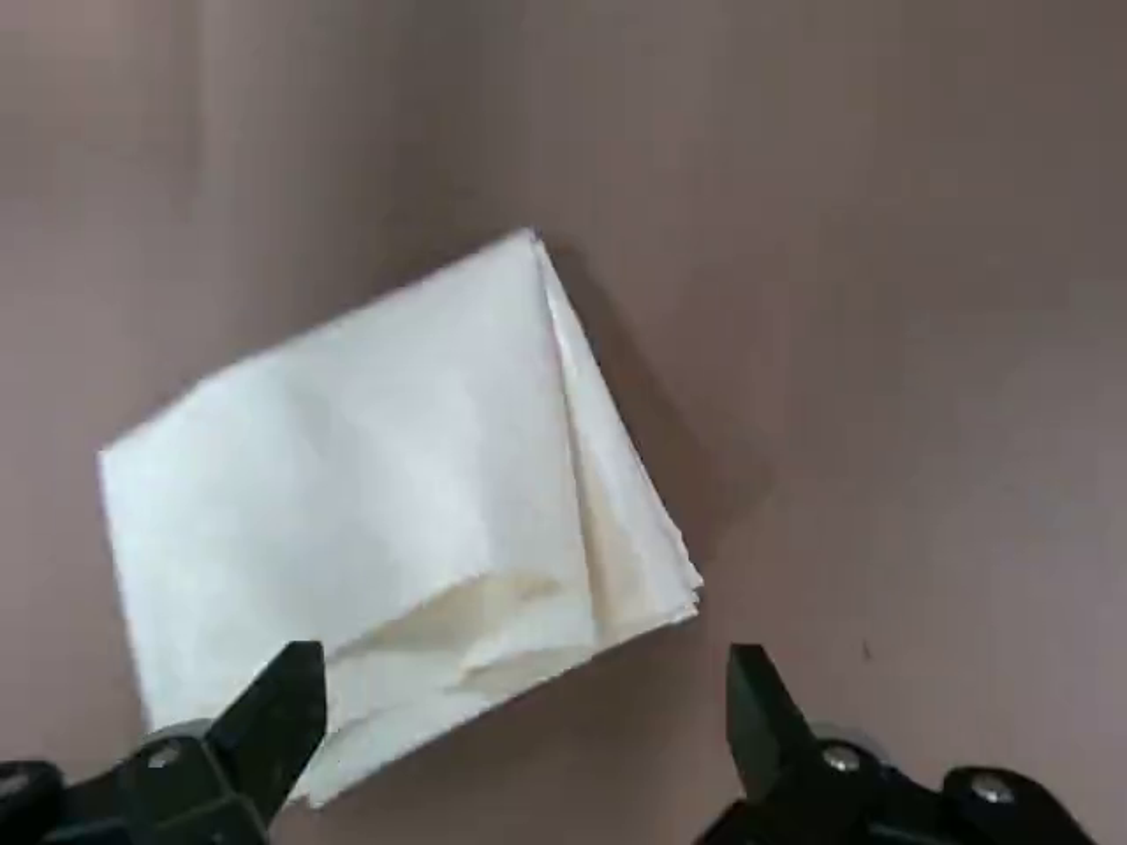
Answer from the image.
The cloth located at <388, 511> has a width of 25.3 cm.
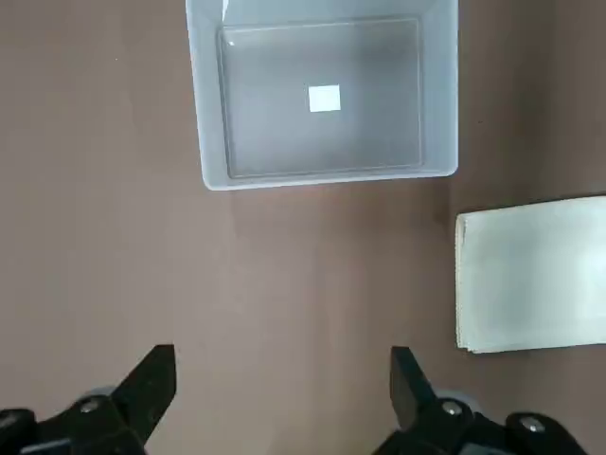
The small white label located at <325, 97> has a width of 4.6 cm.
